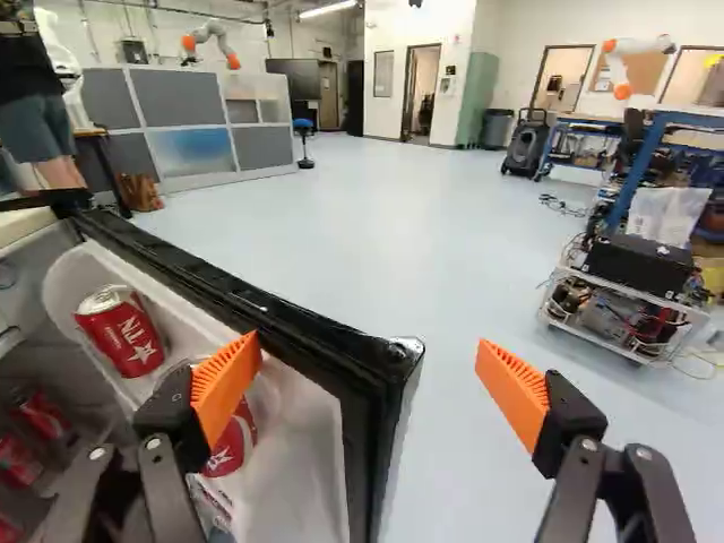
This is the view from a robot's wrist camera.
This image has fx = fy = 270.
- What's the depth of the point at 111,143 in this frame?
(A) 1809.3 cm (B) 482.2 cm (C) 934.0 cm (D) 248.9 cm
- (D)
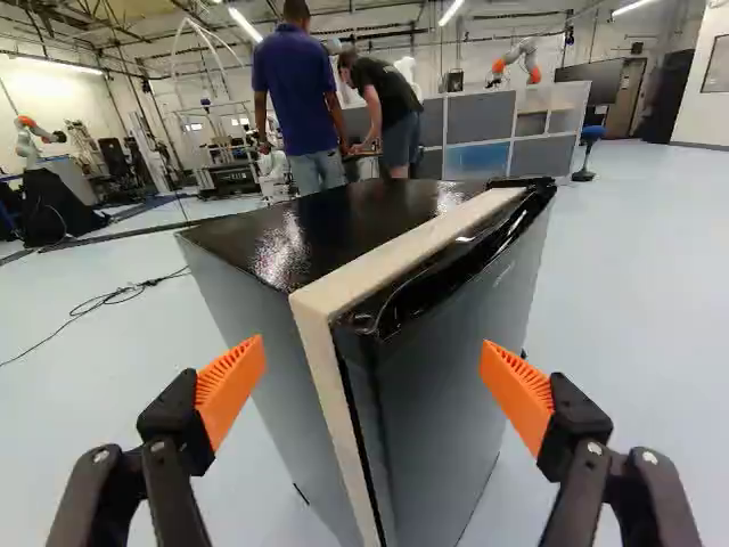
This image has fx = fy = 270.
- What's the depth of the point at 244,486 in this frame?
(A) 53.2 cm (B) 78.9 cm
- (B)
